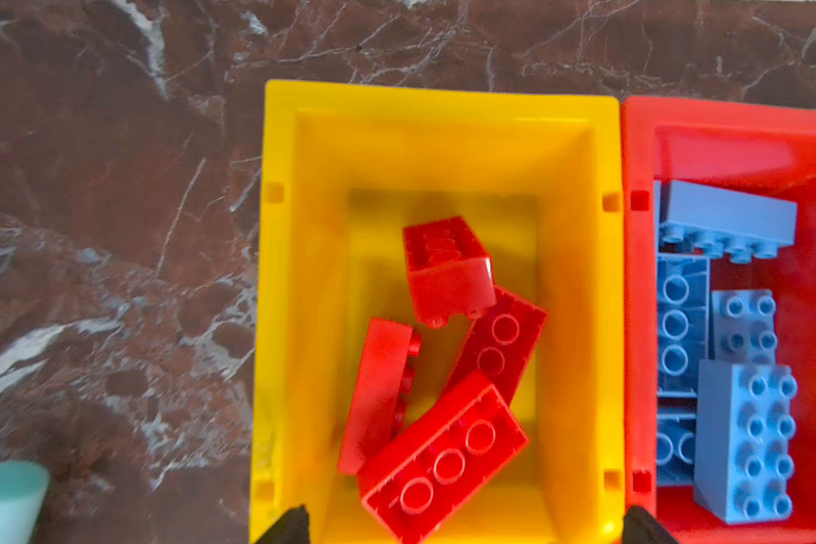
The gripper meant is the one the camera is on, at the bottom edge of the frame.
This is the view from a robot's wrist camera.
Question: Could you tell me how far to the left or right the yellow container near (379, 160) is from the fingers?
Answer: Just about 3.6 cm to the left.

Question: does the gripper's pointing line pass within 2 cm of the red lego near (438, 463)
(yes/no)
Answer: no

Question: Along the viewing direction, how far away is the red lego near (438, 463)?
Answer: Roughly 15.7 cm.

Question: Given the gripper's current pointing direction, how far ahead of the fingertips is the yellow container near (379, 160)?
Answer: 11.3 cm from the fingertips.

